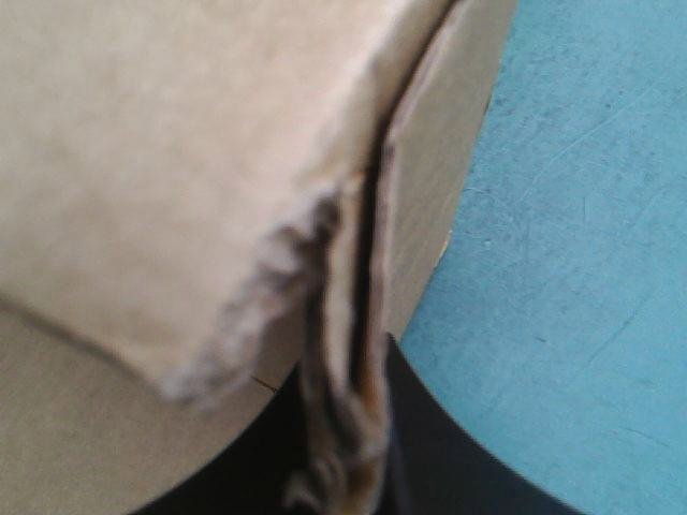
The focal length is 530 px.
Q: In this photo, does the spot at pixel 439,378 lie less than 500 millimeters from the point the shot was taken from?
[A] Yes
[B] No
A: [A] Yes
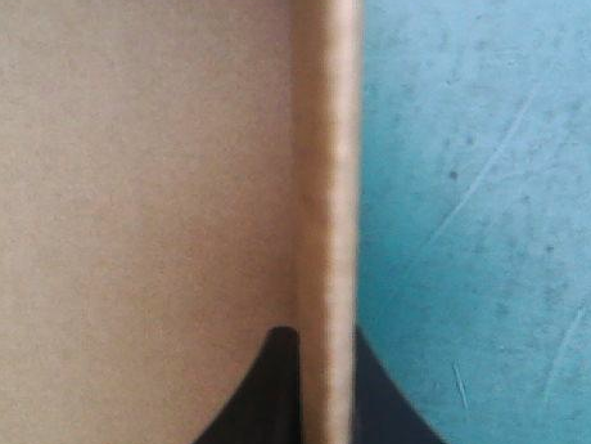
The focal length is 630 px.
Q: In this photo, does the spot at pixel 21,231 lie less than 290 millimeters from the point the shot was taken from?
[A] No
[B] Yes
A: [B] Yes
